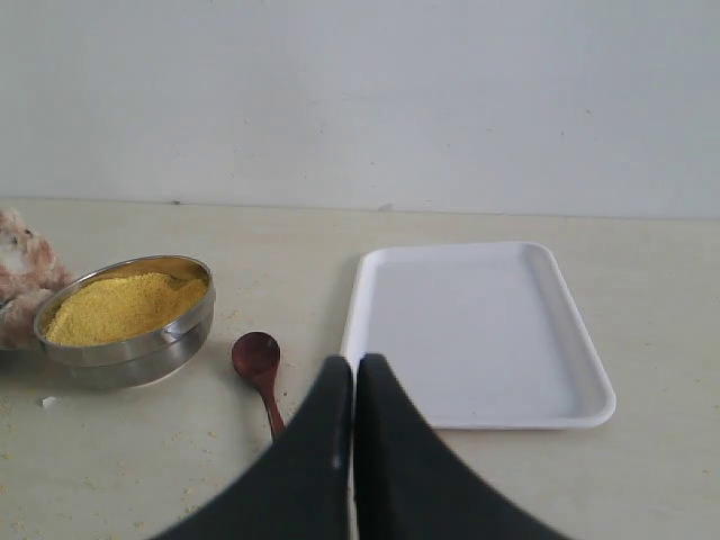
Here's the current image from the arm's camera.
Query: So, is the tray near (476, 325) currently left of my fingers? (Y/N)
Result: N.
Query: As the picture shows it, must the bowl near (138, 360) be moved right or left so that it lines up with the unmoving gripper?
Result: Right.
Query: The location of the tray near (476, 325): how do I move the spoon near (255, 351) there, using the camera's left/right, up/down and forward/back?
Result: Right 18.9 centimetres, then up 1.9 centimetres, then forward 1.9 centimetres.
